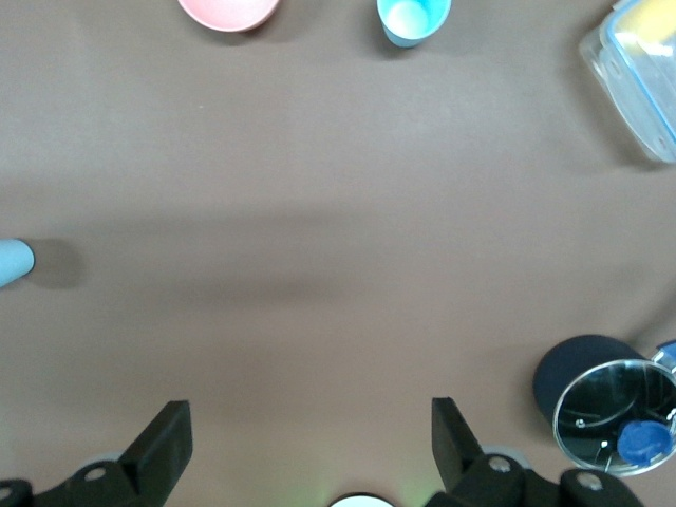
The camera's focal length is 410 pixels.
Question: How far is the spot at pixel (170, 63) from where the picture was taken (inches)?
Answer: I'd estimate 21.2 inches.

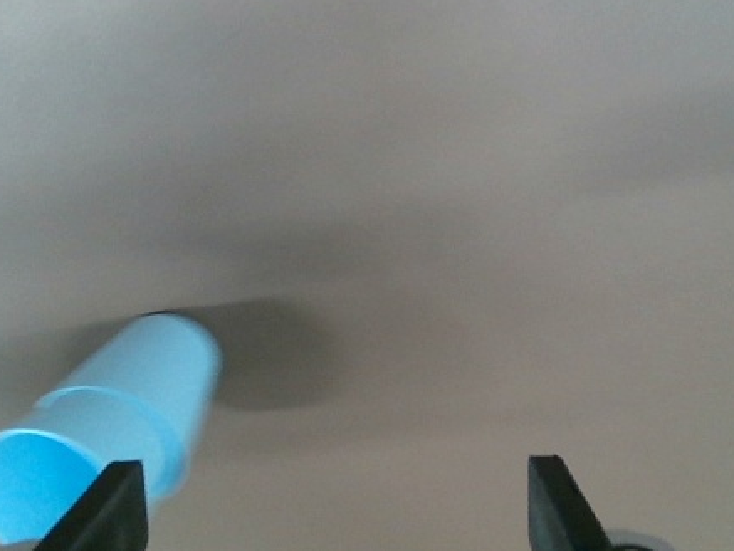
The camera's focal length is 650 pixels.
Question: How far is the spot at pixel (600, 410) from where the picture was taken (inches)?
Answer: I'd estimate 14.9 inches.

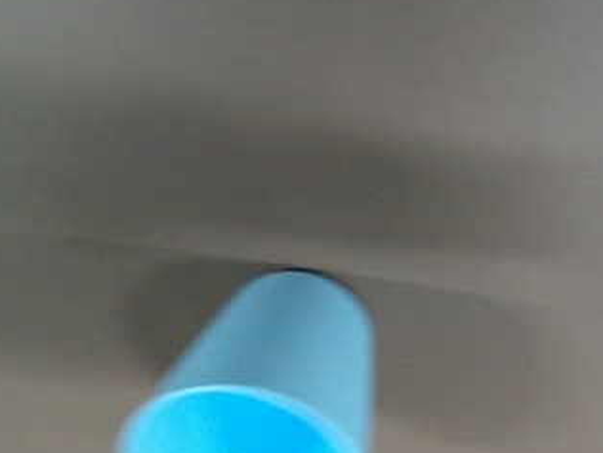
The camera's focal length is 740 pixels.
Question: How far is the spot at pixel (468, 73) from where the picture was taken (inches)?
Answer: I'd estimate 9.3 inches.

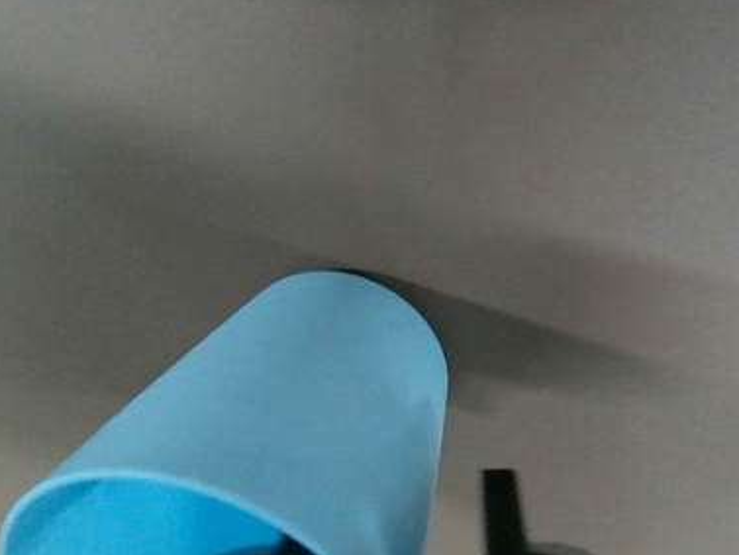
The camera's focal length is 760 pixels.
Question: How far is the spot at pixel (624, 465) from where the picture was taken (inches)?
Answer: I'd estimate 7.8 inches.

